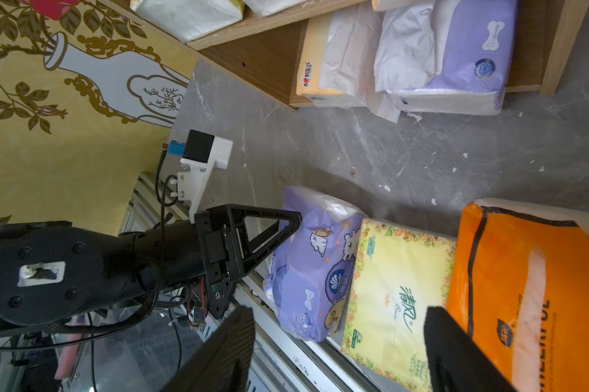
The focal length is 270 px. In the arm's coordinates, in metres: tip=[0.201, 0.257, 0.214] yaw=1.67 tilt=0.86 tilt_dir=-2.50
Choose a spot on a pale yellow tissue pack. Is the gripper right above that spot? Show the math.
Pale yellow tissue pack: pixel (403, 257)
Spot straight below the gripper: (431, 275)
Error right in the image ≈ -0.023 m
Error up in the image ≈ 0.012 m
Image right, in the arm's axes = (cos(yaw), sin(yaw)) = (cos(1.67), sin(1.67)) = (-0.099, 0.995)
Image up, in the arm's axes = (-sin(yaw), cos(yaw)) = (-0.995, -0.099)
Move = error right · image right + error up · image up = -0.023 · (-0.099, 0.995) + 0.012 · (-0.995, -0.099) = (-0.010, -0.024) m
Target = tip + move = (0.201, 0.257) + (-0.010, -0.024) = (0.191, 0.233) m
Length of the move = √((-0.010)² + (-0.024)²) = 0.026 m
Lined up (within 0.02 m)? 0.026 ≥ 0.02, so no
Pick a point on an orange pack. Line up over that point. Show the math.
Orange pack: pixel (543, 260)
Spot straight below the gripper: (431, 275)
Error right in the image ≈ 0.075 m
Error up in the image ≈ 0.015 m
Image right, in the arm's axes = (cos(yaw), sin(yaw)) = (cos(1.67), sin(1.67)) = (-0.099, 0.995)
Image up, in the arm's axes = (-sin(yaw), cos(yaw)) = (-0.995, -0.099)
Move = error right · image right + error up · image up = 0.075 · (-0.099, 0.995) + 0.015 · (-0.995, -0.099) = (-0.022, 0.073) m
Target = tip + move = (0.201, 0.257) + (-0.022, 0.073) = (0.179, 0.330) m
Length of the move = √((-0.022)² + 0.073²) = 0.076 m
Lined up to begin with (within 0.02 m)? 0.076 ≥ 0.02, so no
